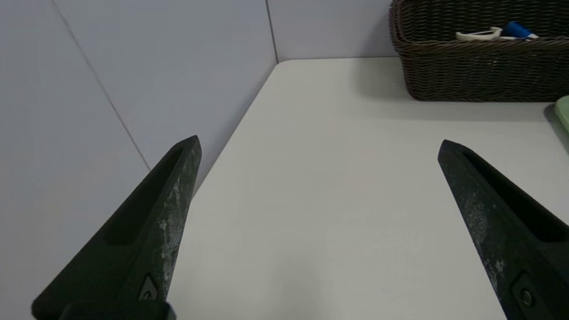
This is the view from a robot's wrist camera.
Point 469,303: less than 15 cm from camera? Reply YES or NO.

NO

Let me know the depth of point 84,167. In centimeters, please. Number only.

26.1

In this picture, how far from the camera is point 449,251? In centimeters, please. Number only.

27.7

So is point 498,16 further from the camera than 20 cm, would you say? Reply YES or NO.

YES

